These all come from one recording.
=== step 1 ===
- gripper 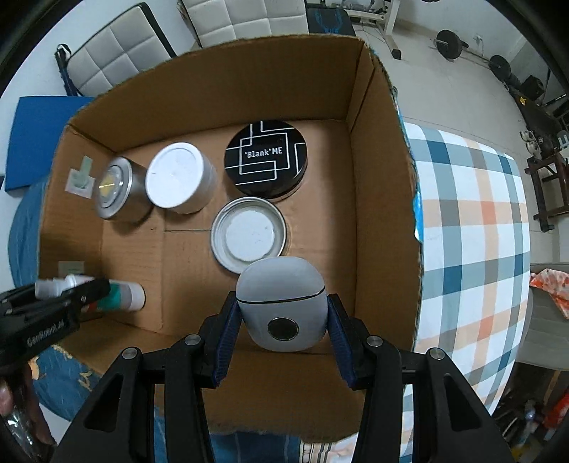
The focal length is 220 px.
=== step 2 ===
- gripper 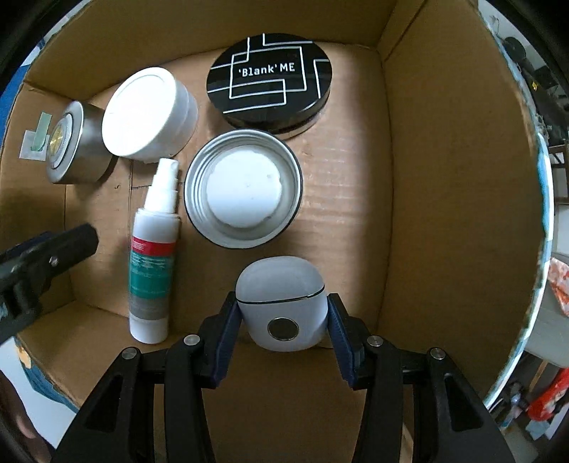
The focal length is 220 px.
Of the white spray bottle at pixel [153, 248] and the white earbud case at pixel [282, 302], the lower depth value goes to the white earbud case.
